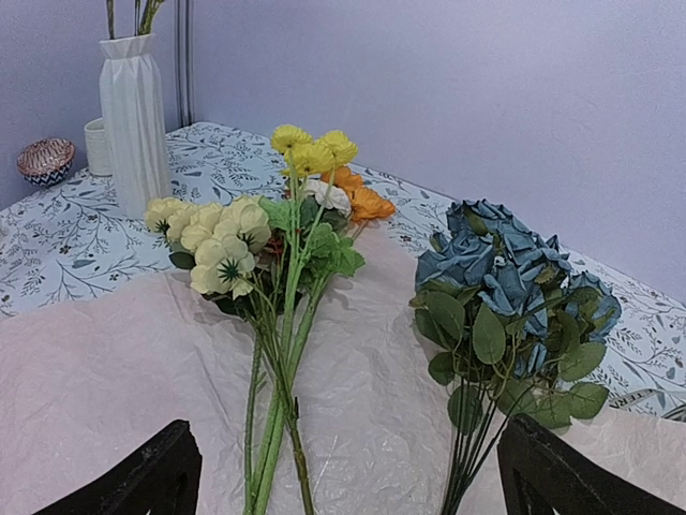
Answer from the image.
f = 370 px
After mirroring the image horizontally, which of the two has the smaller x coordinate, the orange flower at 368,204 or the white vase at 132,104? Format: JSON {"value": "the orange flower"}
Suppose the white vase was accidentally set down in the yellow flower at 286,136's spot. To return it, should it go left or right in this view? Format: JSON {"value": "left"}
